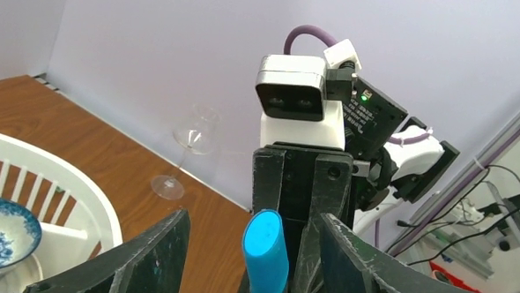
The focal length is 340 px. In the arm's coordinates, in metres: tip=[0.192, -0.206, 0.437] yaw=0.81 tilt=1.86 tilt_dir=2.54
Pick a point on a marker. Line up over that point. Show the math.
Marker: pixel (264, 251)
Going straight down, the gripper lands at: (252, 218)
Error right in the picture ≈ 0.007 m
Error up in the picture ≈ -0.017 m
Picture right, in the arm's axes = (cos(yaw), sin(yaw)) = (cos(0.81), sin(0.81)) = (0.689, 0.724)
Picture up, in the arm's axes = (-sin(yaw), cos(yaw)) = (-0.724, 0.689)
Move = error right × picture right + error up × picture up = 0.007 × (0.689, 0.724) + (-0.017) × (-0.724, 0.689) = (0.017, -0.007) m
Target = tip + move = (0.192, -0.206) + (0.017, -0.007) = (0.209, -0.213) m
Length of the move = √(0.017² + (-0.007)²) = 0.018 m
Lined up before the move (within 0.02 m)? 0.018 < 0.02, so yes
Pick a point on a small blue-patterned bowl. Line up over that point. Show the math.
Small blue-patterned bowl: pixel (12, 229)
Going straight down, the gripper lands at: (252, 218)
Error right in the picture ≈ -0.188 m
Error up in the picture ≈ 0.228 m, after correcting for the viewing angle (in raw pixels, the point is below the landing spot)
Picture right, in the arm's axes = (cos(yaw), sin(yaw)) = (cos(0.81), sin(0.81)) = (0.689, 0.724)
Picture up, in the arm's axes = (-sin(yaw), cos(yaw)) = (-0.724, 0.689)
Move = error right × picture right + error up × picture up = -0.188 × (0.689, 0.724) + 0.228 × (-0.724, 0.689) = (-0.295, 0.021) m
Target = tip + move = (0.192, -0.206) + (-0.295, 0.021) = (-0.103, -0.185) m
Length of the move = √((-0.295)² + 0.021²) = 0.296 m
Lined up before the move (within 0.02 m)? 0.296 ≥ 0.02, so no
